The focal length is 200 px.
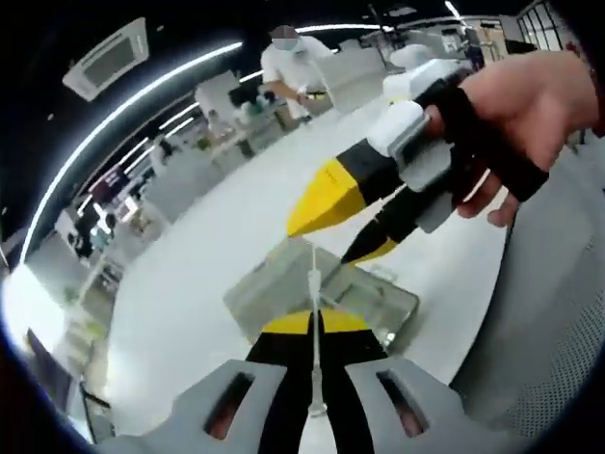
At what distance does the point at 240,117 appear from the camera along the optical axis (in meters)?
3.105

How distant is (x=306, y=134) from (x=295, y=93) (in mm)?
484

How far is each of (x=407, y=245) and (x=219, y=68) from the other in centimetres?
512.0

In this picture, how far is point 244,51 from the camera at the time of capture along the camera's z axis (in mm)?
3115

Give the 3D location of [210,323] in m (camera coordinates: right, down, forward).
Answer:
(-0.177, 0.185, 0.333)

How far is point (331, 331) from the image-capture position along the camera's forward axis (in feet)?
0.265

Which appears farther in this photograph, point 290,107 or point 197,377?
point 290,107

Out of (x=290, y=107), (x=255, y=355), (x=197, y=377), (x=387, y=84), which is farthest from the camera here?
(x=290, y=107)

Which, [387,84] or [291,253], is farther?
[291,253]

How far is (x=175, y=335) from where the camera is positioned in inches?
13.37

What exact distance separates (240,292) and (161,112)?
5357 mm

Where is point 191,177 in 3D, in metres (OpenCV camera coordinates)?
(-0.678, -0.292, 1.089)

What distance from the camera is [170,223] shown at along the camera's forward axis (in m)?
1.045

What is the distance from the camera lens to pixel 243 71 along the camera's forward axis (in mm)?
3569

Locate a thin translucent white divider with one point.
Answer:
(316,330)

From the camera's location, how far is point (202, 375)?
0.247 metres

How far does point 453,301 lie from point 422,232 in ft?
0.412

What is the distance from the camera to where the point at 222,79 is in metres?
3.451
